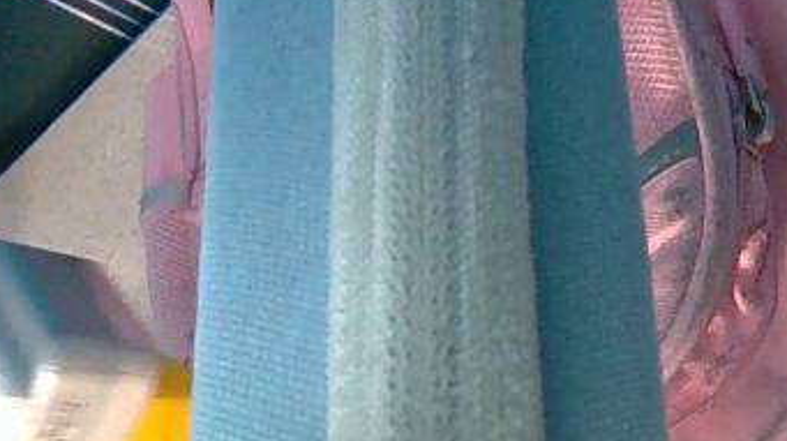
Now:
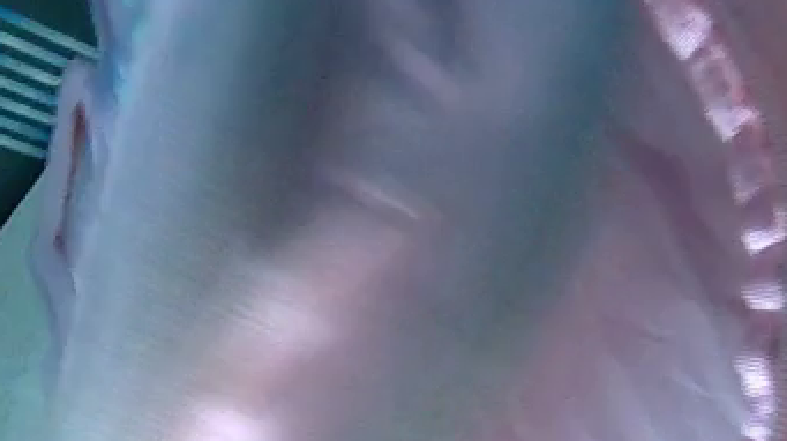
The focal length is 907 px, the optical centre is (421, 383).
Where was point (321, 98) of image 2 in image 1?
hidden
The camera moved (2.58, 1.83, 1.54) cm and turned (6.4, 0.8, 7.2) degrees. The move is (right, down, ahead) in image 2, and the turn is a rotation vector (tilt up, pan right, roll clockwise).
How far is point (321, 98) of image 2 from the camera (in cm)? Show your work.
Match in image 1: hidden, so can't triangulate
Estimated depth ≈ 31.6 cm
